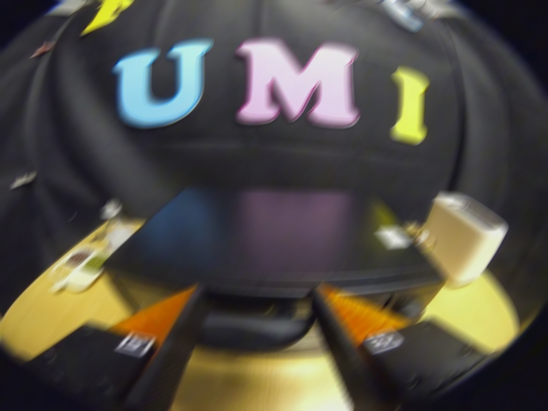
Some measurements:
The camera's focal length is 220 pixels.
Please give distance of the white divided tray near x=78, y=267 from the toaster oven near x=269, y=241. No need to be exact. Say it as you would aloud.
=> Forty-five centimetres
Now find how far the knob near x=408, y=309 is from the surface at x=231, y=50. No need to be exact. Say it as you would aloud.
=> Seventy-five centimetres
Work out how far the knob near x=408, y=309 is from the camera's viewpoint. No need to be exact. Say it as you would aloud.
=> Fifteen centimetres
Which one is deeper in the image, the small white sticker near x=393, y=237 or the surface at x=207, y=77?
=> The surface at x=207, y=77
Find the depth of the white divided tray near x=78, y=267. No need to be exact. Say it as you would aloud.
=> Thirty-one centimetres
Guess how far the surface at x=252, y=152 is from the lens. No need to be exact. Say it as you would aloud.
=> Sixty-two centimetres
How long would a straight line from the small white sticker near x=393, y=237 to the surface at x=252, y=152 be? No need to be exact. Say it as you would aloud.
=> Fifty centimetres
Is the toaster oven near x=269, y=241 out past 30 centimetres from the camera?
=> No
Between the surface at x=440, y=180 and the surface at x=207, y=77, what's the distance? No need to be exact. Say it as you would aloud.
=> Ninety-six centimetres
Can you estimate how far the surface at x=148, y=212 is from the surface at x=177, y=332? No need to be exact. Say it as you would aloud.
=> Sixty-seven centimetres
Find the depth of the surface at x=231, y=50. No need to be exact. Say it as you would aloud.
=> Forty-seven centimetres
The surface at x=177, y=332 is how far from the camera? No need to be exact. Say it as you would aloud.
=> Eight centimetres
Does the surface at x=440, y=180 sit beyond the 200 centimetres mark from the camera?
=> No
